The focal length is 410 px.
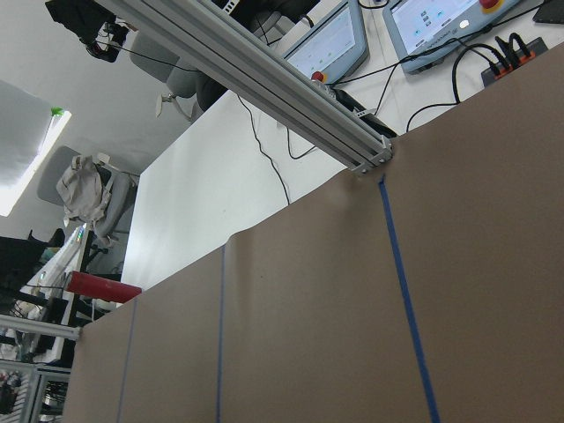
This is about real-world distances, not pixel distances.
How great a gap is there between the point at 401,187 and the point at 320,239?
0.520 ft

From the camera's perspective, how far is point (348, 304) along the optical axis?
1.889ft

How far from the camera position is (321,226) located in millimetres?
671

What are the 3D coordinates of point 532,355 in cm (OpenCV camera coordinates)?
(24.1, 14.0, 39.2)

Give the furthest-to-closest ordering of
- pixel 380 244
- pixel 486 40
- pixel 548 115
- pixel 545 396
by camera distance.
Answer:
pixel 486 40, pixel 380 244, pixel 548 115, pixel 545 396

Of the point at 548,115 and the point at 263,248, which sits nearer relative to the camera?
the point at 548,115

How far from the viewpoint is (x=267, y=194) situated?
1.006 m

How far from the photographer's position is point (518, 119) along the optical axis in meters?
0.485

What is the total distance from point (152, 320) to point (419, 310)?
2.344 ft

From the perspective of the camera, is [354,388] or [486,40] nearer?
[354,388]

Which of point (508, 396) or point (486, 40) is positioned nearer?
point (508, 396)

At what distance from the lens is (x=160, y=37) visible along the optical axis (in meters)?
0.420

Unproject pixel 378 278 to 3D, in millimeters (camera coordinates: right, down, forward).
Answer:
(130, 92, 554)

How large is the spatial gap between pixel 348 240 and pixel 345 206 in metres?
0.058

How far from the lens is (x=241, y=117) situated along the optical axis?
1.250 metres

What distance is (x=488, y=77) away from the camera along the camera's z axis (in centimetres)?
62.2

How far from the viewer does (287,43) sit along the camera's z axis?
1.172 m

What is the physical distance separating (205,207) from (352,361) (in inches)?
30.89

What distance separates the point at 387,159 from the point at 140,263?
1.084 meters

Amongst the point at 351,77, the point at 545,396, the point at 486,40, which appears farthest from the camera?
the point at 351,77

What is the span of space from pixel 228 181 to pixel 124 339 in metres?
0.508

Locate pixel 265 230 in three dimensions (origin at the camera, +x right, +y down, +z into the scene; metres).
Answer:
(-0.033, 0.039, 0.781)

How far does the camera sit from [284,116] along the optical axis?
0.525 meters
